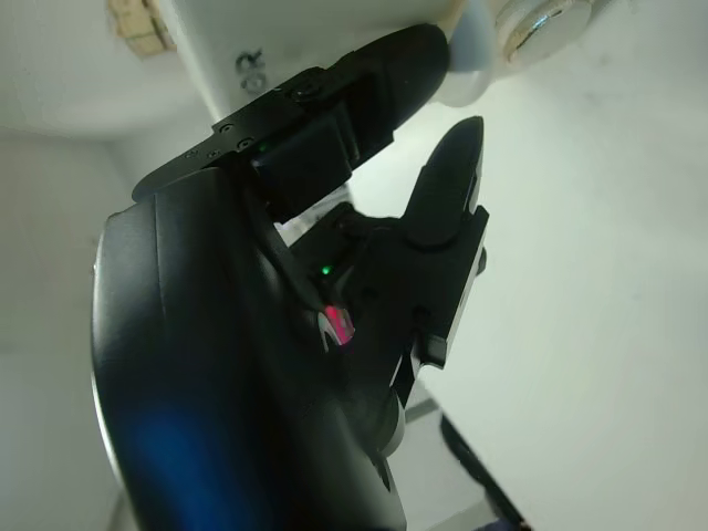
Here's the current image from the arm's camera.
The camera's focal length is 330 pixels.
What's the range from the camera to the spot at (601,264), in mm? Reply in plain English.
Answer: The camera sees the spot at (601,264) at a depth of 186 millimetres.
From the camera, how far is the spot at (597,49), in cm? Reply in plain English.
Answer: From where the picture was taken, the spot at (597,49) is about 14.1 centimetres away.
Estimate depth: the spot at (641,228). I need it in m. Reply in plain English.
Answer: The camera sees the spot at (641,228) at a depth of 0.159 metres.
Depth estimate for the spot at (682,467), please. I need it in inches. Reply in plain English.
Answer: The spot at (682,467) is at a depth of 7.2 inches.
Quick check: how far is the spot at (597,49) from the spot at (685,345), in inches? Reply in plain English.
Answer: Measured in 3D, the distance from the spot at (597,49) to the spot at (685,345) is 5.9 inches.
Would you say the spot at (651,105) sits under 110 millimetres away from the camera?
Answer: no
